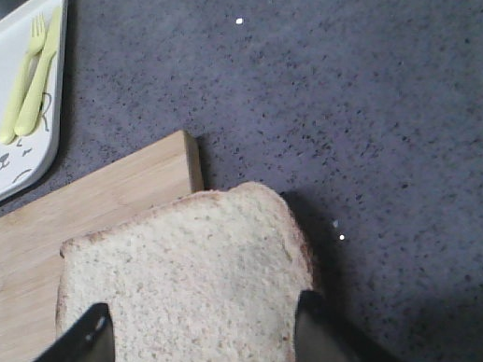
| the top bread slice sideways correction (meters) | 0.003 left |
